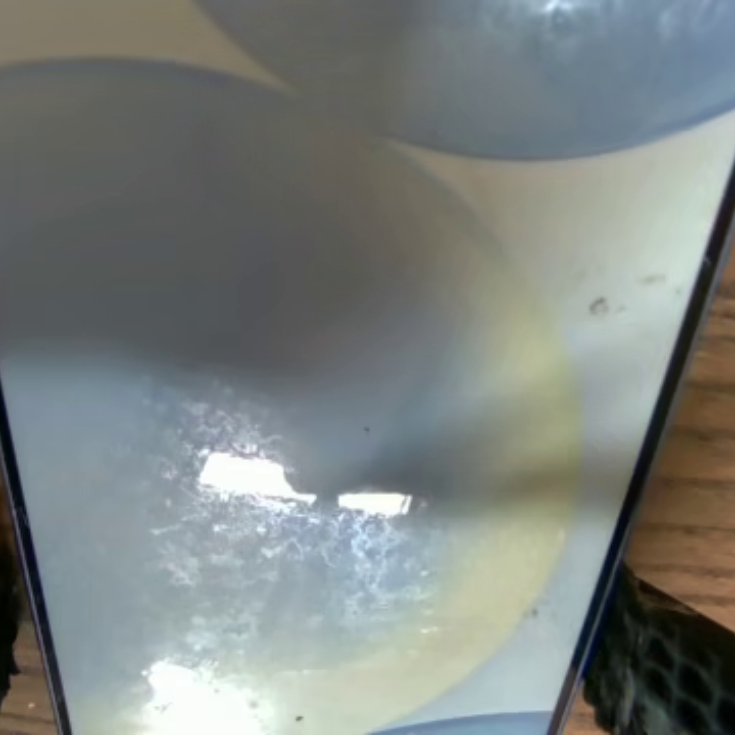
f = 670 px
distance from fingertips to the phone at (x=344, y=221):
5.7 cm
